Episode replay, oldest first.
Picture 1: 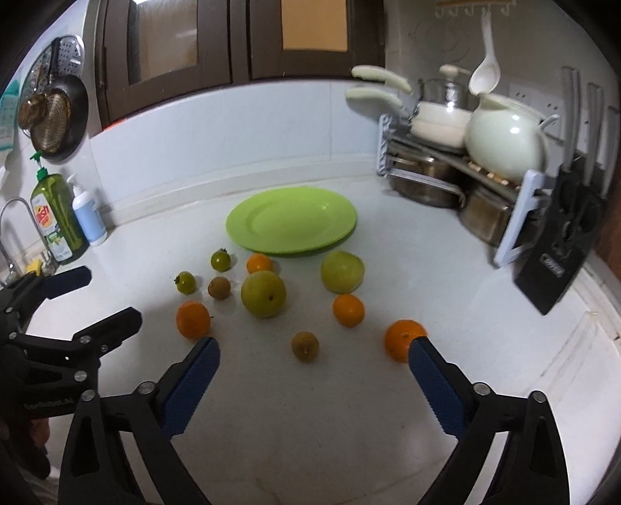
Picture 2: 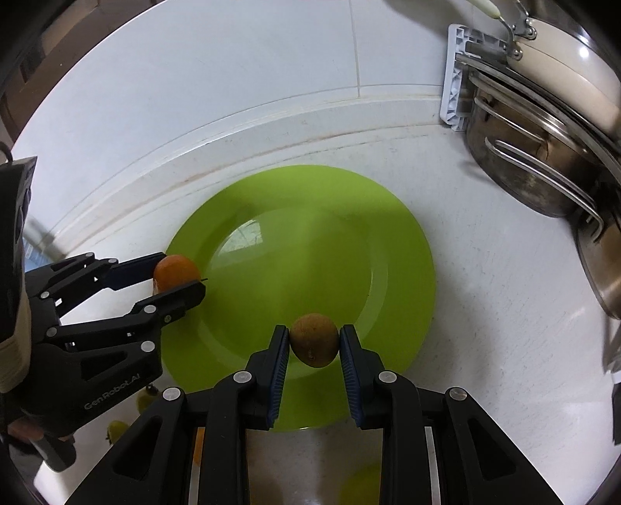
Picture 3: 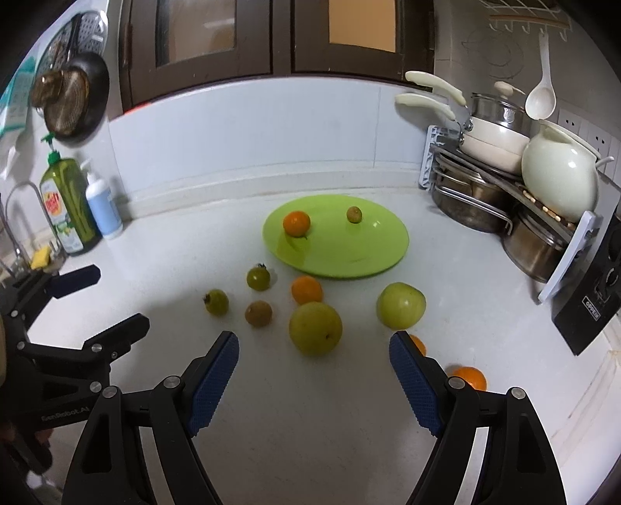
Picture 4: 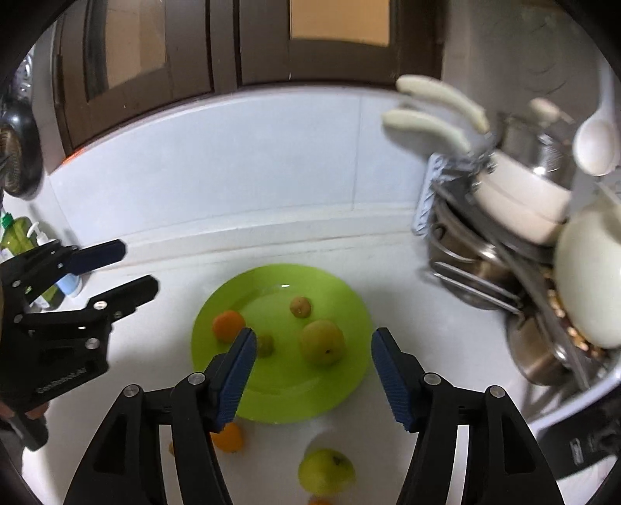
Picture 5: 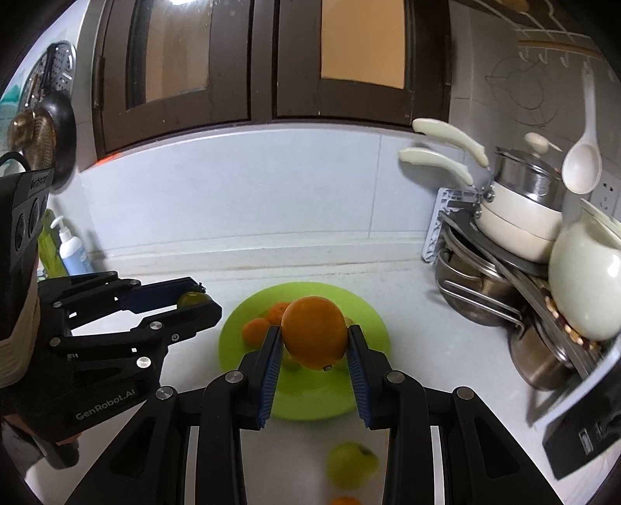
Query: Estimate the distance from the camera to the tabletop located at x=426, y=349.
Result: 29.5 cm
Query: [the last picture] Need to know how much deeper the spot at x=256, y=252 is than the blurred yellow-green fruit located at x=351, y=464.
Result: 27.3 cm
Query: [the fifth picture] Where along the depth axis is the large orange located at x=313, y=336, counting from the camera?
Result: 10.1 cm
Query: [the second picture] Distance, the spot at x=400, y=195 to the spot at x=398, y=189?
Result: 0.9 cm
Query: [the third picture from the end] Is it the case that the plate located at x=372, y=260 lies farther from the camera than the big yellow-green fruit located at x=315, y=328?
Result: yes
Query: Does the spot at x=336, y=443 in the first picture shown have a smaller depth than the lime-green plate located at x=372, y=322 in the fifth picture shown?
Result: yes
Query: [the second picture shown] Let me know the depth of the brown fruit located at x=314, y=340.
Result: 10.4 cm
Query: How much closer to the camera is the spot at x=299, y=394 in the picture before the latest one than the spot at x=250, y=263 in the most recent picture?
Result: 20.7 cm
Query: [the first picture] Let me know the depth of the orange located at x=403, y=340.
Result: 19.3 cm
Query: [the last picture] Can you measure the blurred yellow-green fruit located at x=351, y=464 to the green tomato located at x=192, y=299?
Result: 18.2 cm
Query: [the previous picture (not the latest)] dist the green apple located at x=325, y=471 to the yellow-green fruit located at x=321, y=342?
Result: 12.7 cm
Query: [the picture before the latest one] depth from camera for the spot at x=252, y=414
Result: 19.9 cm
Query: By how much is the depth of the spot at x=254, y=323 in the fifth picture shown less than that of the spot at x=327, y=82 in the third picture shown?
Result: 8.0 cm
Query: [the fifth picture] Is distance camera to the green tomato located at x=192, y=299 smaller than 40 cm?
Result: yes
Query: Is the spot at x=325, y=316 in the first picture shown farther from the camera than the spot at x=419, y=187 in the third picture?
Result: no
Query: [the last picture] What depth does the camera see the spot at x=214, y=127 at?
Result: 34.4 cm
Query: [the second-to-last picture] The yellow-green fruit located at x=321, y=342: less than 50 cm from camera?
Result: yes
